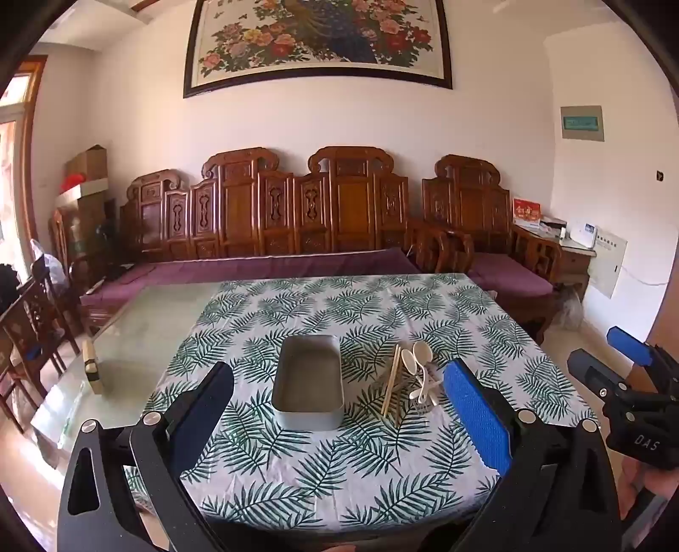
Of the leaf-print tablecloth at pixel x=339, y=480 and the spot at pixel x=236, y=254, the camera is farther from the spot at pixel x=236, y=254.
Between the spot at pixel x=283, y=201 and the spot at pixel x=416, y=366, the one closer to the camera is the spot at pixel x=416, y=366.
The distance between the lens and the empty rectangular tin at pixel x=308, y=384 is 0.5 meters.
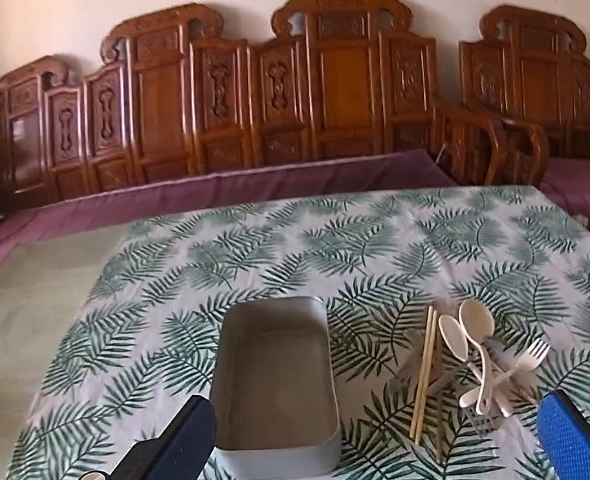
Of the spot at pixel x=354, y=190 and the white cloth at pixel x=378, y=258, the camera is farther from the spot at pixel x=354, y=190.
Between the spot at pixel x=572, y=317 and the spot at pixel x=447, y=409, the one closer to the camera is the spot at pixel x=447, y=409.
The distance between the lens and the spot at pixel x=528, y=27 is 1.3 meters.
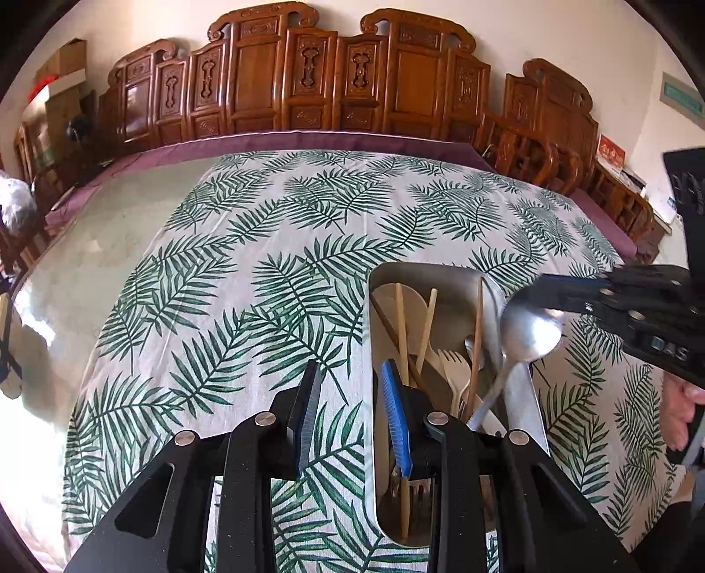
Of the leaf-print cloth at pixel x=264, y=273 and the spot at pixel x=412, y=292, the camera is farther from the leaf-print cloth at pixel x=264, y=273.
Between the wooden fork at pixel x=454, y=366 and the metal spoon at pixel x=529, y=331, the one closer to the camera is the metal spoon.
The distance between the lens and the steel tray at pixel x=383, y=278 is 0.2 meters.
